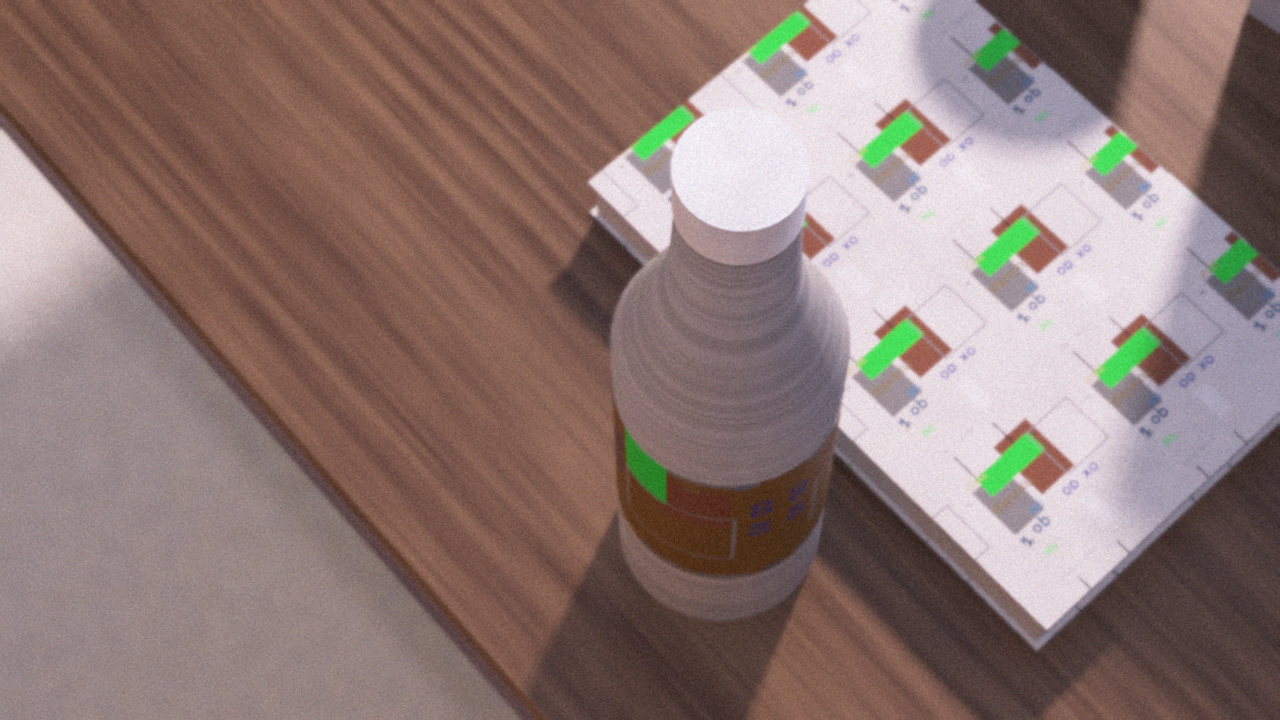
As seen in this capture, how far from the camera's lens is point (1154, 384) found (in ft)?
2.461

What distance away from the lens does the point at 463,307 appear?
786 millimetres

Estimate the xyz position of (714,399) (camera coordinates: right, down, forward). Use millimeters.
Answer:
(18, 9, 604)

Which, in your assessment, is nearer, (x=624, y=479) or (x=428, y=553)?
(x=624, y=479)

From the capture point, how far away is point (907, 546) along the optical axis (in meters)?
0.754

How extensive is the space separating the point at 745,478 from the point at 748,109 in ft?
0.393

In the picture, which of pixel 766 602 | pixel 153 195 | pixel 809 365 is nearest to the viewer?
pixel 809 365

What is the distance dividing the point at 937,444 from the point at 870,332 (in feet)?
0.133

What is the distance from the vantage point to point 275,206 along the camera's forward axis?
2.625 feet

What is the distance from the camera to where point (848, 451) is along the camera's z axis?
0.759 m

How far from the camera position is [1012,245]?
2.521 feet

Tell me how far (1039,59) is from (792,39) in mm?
78

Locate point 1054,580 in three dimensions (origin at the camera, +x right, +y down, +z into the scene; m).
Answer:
(0.119, 0.063, 0.726)

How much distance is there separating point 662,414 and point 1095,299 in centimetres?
19.9

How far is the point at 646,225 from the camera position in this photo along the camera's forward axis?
77.2cm

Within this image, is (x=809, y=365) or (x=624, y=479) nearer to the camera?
(x=809, y=365)

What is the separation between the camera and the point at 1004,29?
2.618 feet

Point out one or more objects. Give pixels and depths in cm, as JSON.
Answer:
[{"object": "bottle", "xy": [728, 378], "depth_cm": 59.8}]
